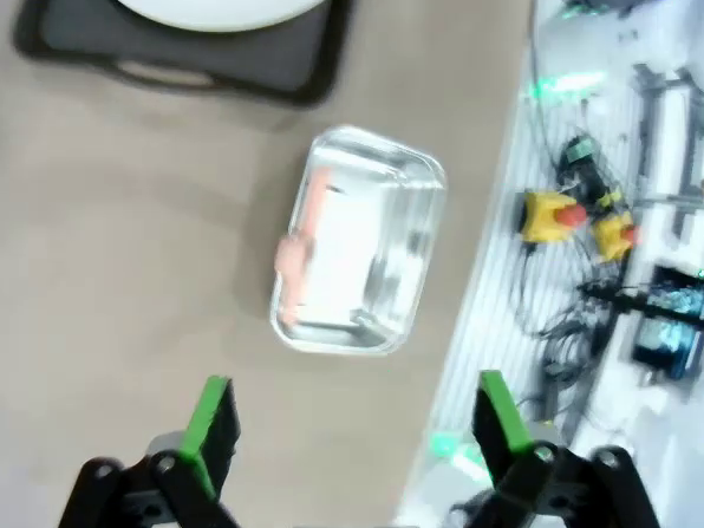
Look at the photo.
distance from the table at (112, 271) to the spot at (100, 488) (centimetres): 29.4
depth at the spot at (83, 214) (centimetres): 30.9
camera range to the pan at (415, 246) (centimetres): 39.3
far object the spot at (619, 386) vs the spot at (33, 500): spot at (619, 386)
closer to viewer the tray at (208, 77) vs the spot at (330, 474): tray at (208, 77)
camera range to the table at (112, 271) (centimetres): 32.8
